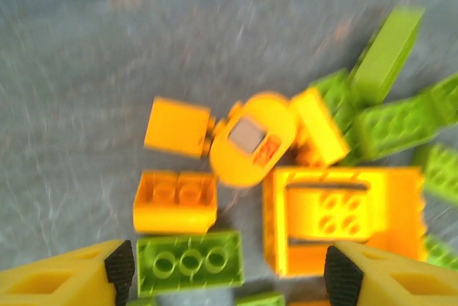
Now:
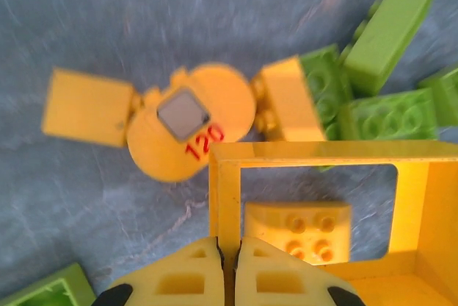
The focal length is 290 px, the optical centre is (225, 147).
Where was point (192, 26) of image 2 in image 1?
[235, 56]
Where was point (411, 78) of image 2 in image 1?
[408, 91]
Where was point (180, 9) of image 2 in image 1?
[225, 44]
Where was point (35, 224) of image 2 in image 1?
[118, 208]
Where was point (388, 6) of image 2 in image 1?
[384, 37]
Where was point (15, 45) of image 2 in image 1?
[107, 73]
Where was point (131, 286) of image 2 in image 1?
on the gripper
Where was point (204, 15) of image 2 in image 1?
[243, 47]
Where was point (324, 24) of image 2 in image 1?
[335, 51]
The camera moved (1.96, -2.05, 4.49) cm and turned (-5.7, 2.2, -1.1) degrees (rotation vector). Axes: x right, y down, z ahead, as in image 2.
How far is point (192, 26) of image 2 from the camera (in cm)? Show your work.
Same point in image 1: (235, 56)
Lens distortion: small
With the camera's turn undone = (235, 56) rotated by (5.7, -2.2, 1.1) degrees = (226, 23)
Parallax in x = 226 − 192 = 34 px
Pixels from centre = 226 − 225 = 1 px
Depth = (focal length × move right − pixels from centre × move ahead) / parallax = (290 × 1.96 − 1 × 4.49) / 34 = (568.4 − 4.49) / 34 = 563.91 / 34 = 16.6 cm
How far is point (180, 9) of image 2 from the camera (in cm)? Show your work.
Same point in image 1: (225, 44)
Lens distortion: small
With the camera's turn undone = (225, 44) rotated by (5.7, -2.2, 1.1) degrees = (216, 10)
Parallax in x = 216 − 180 = 36 px
Pixels from centre = 216 − 225 = -9 px
Depth = (focal length × move right − pixels from centre × move ahead) / parallax = (290 × 1.96 − (-9) × 4.49) / 36 = (568.4 − (-40.41)) / 36 = 608.81 / 36 = 16.9 cm
